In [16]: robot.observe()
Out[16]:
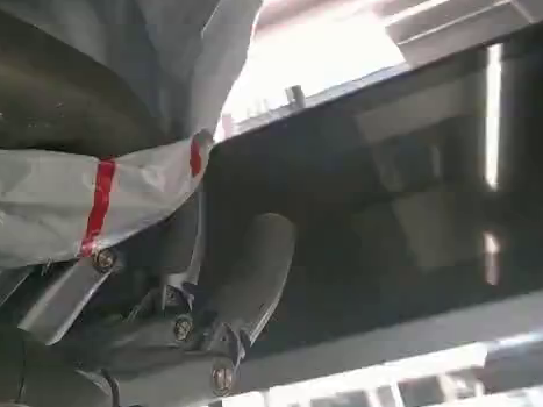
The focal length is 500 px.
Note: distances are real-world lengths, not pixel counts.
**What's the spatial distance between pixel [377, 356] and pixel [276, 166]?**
around 10.4 centimetres

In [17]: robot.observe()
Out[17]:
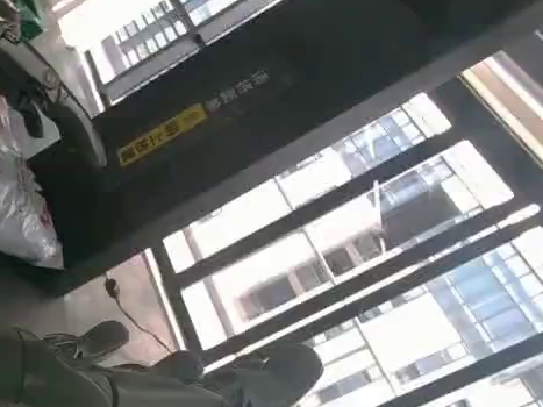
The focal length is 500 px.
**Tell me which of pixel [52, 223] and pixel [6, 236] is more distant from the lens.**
pixel [52, 223]

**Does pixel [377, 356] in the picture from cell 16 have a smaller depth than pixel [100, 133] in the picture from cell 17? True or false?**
true

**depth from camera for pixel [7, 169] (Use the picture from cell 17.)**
around 33.7 centimetres

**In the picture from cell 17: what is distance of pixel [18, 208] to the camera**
around 34.6 centimetres

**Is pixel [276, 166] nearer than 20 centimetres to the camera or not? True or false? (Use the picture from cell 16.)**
false

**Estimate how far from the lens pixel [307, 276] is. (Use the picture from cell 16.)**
around 21.9 centimetres

